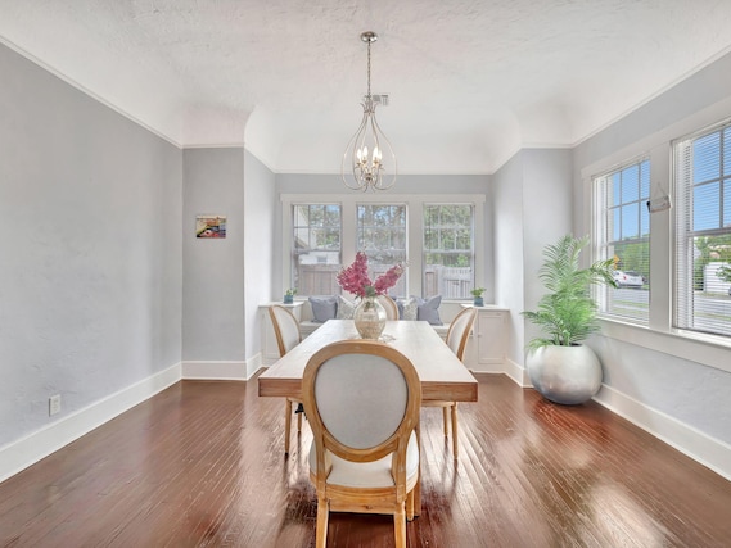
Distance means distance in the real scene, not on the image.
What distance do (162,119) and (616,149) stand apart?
4333mm

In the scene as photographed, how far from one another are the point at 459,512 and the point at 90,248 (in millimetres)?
3152

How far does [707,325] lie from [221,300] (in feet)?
14.0

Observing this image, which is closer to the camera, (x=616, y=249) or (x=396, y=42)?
(x=396, y=42)

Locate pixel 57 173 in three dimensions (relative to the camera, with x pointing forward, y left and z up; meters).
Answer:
(2.72, 2.13, 0.69)

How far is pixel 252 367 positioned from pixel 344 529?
9.84 ft

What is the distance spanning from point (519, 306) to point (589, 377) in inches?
43.1

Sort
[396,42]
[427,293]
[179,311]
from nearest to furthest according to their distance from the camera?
[396,42] → [179,311] → [427,293]

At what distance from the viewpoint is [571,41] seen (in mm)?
2968

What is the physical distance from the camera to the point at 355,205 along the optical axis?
18.0ft

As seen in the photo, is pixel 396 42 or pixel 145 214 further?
pixel 145 214

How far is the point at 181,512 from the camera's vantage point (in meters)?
2.01

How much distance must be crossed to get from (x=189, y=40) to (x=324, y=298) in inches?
126

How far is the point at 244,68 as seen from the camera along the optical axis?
345 cm

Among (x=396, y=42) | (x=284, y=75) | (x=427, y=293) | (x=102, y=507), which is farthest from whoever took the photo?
(x=427, y=293)

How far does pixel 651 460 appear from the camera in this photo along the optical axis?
2583 mm

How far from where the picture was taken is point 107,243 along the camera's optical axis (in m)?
3.25

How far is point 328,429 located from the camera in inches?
58.7

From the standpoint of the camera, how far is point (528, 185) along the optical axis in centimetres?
430

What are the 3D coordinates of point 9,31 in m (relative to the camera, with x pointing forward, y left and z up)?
(2.32, 2.10, 1.43)

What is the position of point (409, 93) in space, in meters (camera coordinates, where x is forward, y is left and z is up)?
(3.93, -0.44, 1.80)

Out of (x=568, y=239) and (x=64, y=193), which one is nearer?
(x=64, y=193)

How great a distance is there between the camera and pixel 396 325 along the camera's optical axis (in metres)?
3.45
